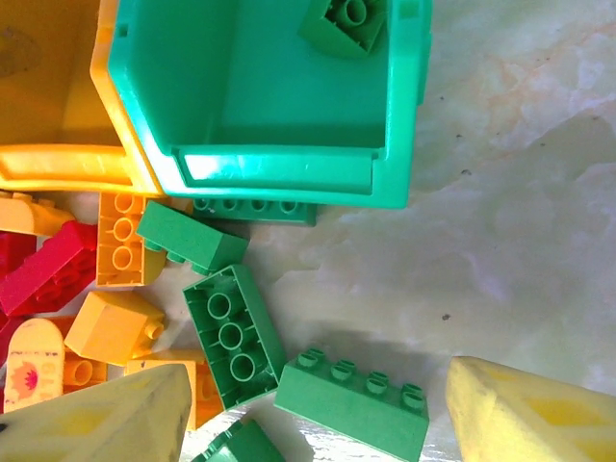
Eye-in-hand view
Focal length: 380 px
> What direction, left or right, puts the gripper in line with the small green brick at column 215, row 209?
left
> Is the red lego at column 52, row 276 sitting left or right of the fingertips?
left
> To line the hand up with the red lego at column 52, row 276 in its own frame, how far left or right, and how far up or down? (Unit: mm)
left 150, down 40
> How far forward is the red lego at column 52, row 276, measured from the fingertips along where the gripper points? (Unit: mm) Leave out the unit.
113
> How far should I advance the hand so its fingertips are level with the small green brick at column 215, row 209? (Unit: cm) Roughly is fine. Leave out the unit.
12
